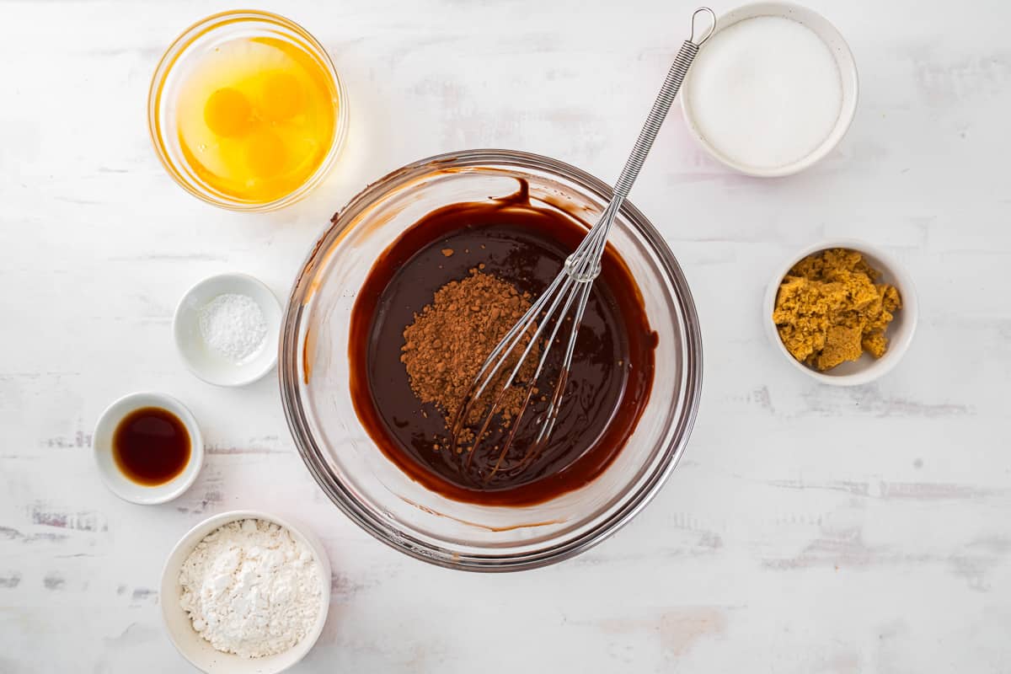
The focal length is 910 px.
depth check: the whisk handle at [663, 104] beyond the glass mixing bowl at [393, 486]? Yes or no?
no
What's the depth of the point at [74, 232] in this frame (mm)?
568
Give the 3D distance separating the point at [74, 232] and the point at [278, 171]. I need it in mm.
137
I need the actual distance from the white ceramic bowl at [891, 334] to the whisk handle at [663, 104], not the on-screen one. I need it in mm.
216
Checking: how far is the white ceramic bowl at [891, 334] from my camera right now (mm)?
542
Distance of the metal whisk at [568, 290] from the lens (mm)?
531
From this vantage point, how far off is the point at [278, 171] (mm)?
552
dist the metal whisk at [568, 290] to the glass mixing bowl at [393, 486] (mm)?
154
